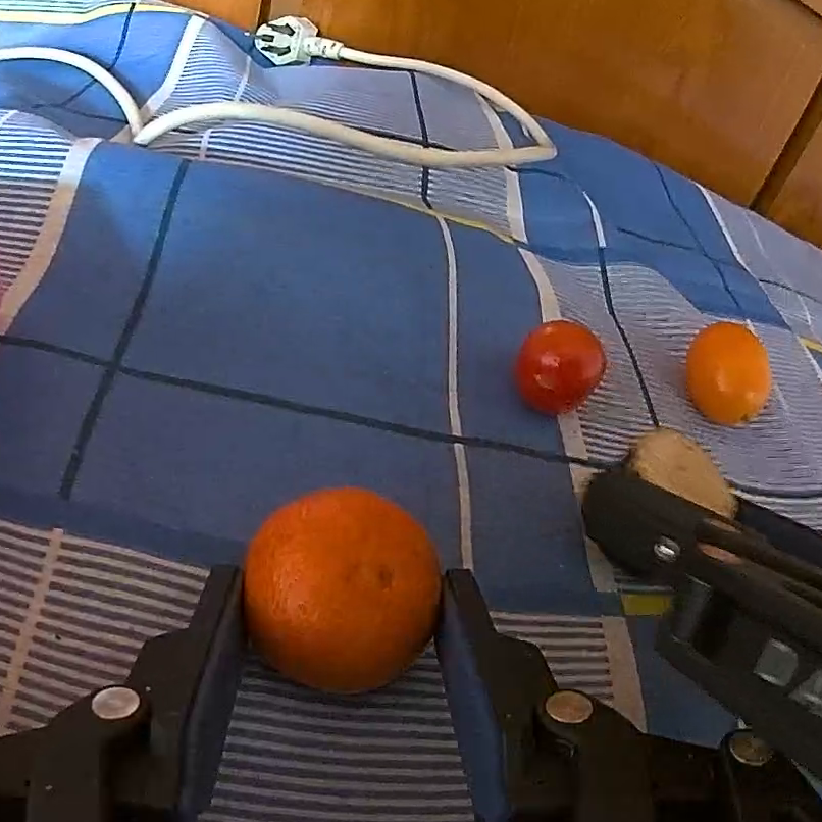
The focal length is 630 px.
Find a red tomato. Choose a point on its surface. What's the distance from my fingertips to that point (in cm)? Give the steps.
Where the fingertips would meet: at (337, 584), depth ≈ 13.1 cm
Red tomato: at (556, 370), depth ≈ 17.1 cm
Ahead = object depth - fingertip depth = 17.1 - 13.1 = 4.0 cm
Right of the fingertips ≈ 6.2 cm
Down from the fingertips ≈ -4.9 cm
Distance = √(ahead² + right² + down²) = √(4.0² + 6.2² + (-4.9)²) = 8.9 cm
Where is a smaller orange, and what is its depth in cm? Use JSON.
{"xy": [726, 370], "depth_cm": 18.9}
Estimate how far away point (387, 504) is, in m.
0.115
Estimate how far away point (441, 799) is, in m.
0.104
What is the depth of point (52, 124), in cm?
19.5
